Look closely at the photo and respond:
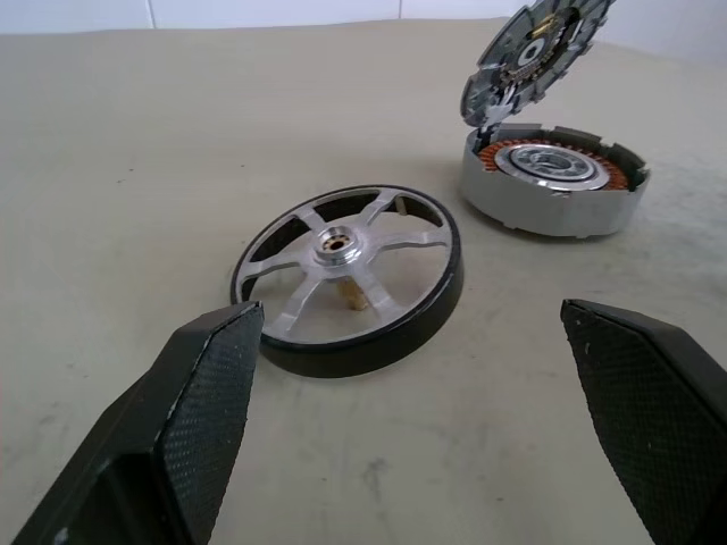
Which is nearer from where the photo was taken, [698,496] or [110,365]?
[698,496]

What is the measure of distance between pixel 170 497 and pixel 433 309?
9.9 cm

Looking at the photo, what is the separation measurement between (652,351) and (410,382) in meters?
0.091

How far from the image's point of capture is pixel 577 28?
20.5 centimetres

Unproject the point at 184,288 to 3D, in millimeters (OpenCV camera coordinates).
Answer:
(-76, 6, 188)

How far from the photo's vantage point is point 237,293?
0.165 m

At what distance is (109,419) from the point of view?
60 millimetres

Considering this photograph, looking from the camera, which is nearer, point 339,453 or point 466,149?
point 339,453

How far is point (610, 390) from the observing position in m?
0.083

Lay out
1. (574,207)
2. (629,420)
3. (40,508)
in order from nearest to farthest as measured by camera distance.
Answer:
(40,508)
(629,420)
(574,207)

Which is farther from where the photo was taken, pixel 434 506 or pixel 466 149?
pixel 466 149

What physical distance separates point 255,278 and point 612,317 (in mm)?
131

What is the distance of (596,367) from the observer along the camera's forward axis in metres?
0.088

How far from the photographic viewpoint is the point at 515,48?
0.202 metres

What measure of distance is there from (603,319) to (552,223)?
135mm

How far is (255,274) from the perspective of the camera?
171 millimetres

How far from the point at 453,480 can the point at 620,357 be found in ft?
0.219

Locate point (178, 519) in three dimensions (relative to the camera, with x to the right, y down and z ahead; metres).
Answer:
(-0.026, 0.034, 0.061)

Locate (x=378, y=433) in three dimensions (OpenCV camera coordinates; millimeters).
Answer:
(4, 48, 137)

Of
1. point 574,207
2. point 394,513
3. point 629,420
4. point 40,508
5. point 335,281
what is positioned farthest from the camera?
point 574,207

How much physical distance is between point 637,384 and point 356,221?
11.4 centimetres

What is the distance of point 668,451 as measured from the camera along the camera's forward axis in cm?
6.7

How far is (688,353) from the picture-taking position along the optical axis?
0.068 meters
